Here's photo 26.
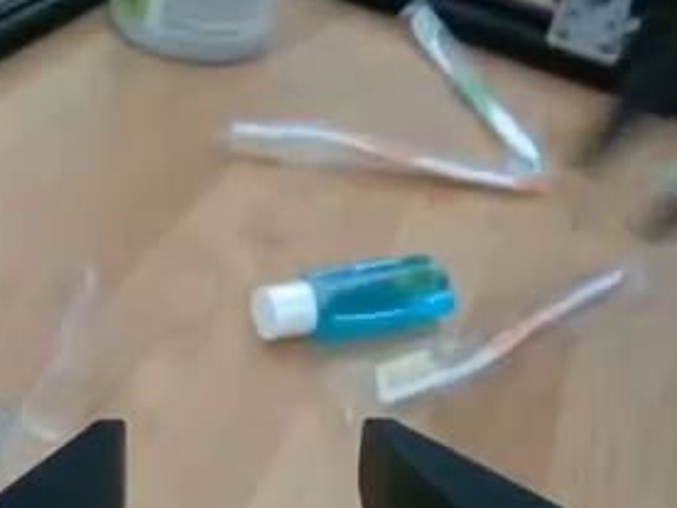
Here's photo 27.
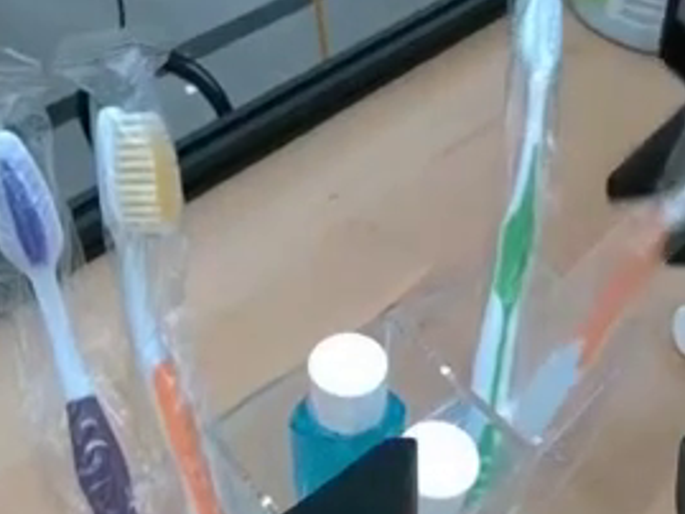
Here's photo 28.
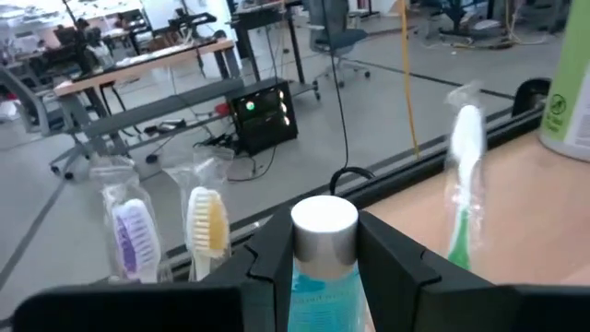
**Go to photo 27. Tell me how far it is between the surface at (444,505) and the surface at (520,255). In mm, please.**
93

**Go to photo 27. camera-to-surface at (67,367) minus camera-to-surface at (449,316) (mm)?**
-181

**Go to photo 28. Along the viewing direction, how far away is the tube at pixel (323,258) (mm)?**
94

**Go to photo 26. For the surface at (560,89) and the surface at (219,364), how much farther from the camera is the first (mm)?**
289

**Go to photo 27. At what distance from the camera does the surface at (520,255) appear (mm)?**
268

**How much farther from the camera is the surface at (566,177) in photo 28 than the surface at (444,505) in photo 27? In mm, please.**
102

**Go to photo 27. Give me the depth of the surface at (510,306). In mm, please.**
272

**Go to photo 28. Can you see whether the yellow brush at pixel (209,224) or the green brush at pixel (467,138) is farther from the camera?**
green brush

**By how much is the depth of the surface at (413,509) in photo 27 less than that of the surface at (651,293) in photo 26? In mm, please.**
341

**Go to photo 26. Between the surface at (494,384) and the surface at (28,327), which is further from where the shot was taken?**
surface at (494,384)

